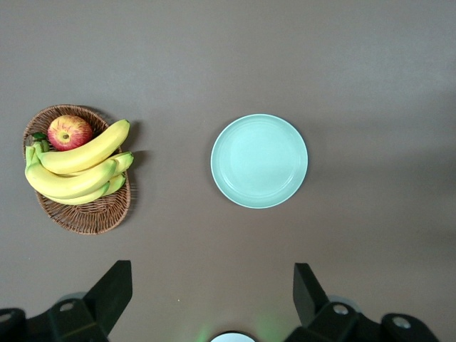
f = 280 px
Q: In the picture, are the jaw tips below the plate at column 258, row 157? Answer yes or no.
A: yes
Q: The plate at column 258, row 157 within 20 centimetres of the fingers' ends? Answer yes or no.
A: no
